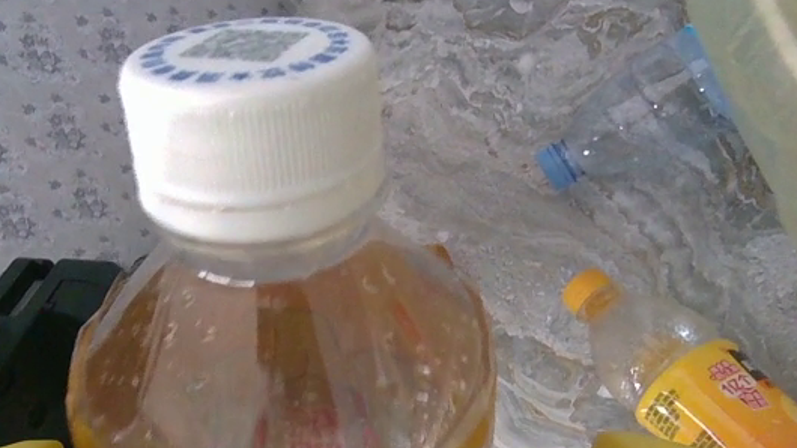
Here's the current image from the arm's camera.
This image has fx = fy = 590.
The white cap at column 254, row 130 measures 0.03 metres across.
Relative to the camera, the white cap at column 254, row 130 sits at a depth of 0.06 metres.
